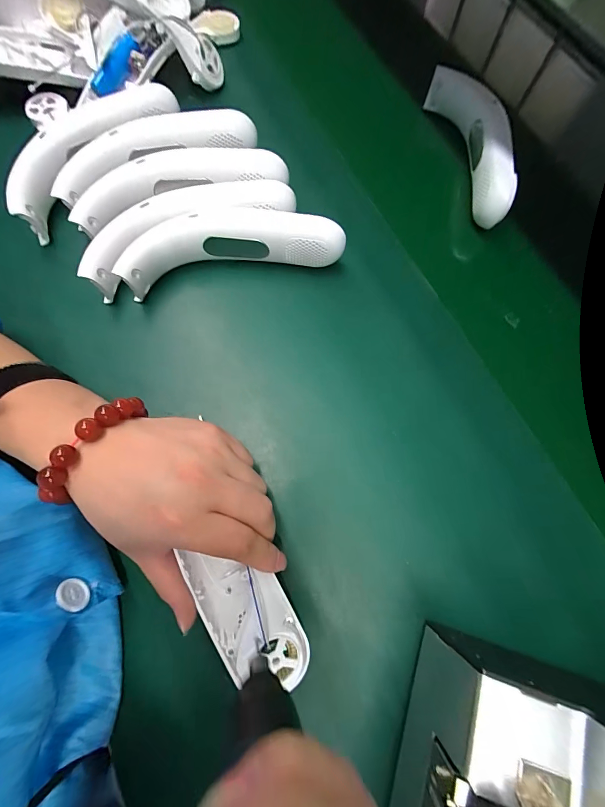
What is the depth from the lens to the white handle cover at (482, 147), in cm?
36.2
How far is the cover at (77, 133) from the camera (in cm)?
32.9
